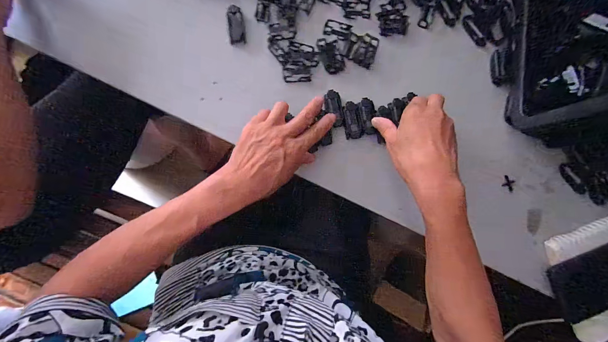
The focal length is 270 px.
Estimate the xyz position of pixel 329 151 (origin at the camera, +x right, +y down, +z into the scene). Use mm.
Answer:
(35, -26, 366)

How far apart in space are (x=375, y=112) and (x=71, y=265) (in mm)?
394

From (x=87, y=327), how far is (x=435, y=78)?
0.51 meters

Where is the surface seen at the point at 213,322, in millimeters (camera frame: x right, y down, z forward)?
(-71, 119, 208)

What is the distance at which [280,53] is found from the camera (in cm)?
36.4

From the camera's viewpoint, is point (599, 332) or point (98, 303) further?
point (599, 332)

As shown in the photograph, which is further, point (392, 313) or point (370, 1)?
point (392, 313)

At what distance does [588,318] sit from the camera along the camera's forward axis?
0.37 metres

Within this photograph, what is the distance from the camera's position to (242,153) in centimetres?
29.9

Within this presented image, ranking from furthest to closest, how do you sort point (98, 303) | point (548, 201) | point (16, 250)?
point (16, 250) > point (548, 201) > point (98, 303)

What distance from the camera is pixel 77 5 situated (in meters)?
0.37

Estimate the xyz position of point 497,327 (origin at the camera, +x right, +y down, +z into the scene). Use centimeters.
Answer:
(20.6, 16.7, 28.3)

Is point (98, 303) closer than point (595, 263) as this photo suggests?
Yes

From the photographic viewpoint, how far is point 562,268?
0.37 meters

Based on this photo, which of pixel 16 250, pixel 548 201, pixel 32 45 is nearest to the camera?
pixel 32 45

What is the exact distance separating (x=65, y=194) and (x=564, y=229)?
82.5 centimetres

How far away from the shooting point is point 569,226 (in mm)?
382

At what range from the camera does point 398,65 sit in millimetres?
391

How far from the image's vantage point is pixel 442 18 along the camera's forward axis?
0.39 metres

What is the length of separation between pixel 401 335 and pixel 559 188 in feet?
1.17

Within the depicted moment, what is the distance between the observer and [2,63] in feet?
1.14

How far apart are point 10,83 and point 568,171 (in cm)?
79.4

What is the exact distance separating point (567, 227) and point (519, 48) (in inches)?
10.42
